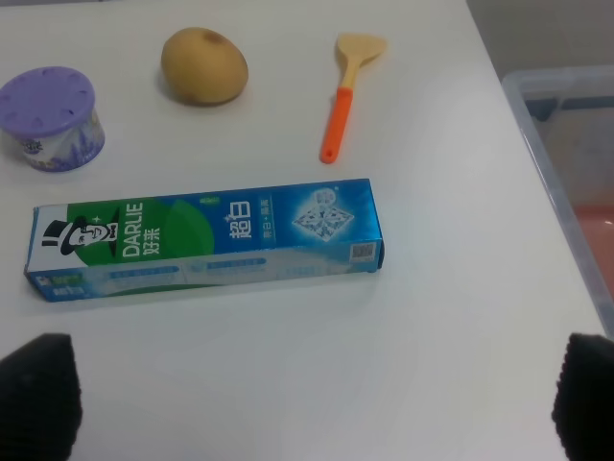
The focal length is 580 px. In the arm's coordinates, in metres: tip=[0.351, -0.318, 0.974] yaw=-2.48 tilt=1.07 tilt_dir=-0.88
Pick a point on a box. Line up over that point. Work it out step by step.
Box: at (206, 241)
Where the gripper would land: below the image
Error right in the image ~ -0.082 m
Error up in the image ~ 0.194 m
Image right, in the arm's axes = (cos(yaw), sin(yaw)) = (cos(-2.48), sin(-2.48)) = (-0.789, -0.614)
Image up, in the arm's axes = (-sin(yaw), cos(yaw)) = (0.614, -0.789)
Move = error right * image right + error up * image up = -0.082 * (-0.789, -0.614) + 0.194 * (0.614, -0.789) = (0.184, -0.103) m
Target = tip + move = (0.351, -0.318) + (0.184, -0.103) = (0.535, -0.421) m
Length of the move = sqrt(0.184**2 + (-0.103)**2) = 0.211 m
Lined up to begin with (within 0.02 m)? 0.211 >= 0.02, so no
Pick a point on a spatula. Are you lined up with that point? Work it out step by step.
Spatula: at (347, 91)
Where the gripper would land: below the image
Error right in the image ~ 0.026 m
Error up in the image ~ 0.384 m
Image right, in the arm's axes = (cos(yaw), sin(yaw)) = (cos(-2.48), sin(-2.48)) = (-0.789, -0.614)
Image up, in the arm's axes = (-sin(yaw), cos(yaw)) = (0.614, -0.789)
Move = error right * image right + error up * image up = 0.026 * (-0.789, -0.614) + 0.384 * (0.614, -0.789) = (0.215, -0.319) m
Target = tip + move = (0.351, -0.318) + (0.215, -0.319) = (0.566, -0.637) m
Length of the move = sqrt(0.215**2 + (-0.319)**2) = 0.385 m
Lined up (within 0.02 m)? 0.385 >= 0.02, so no
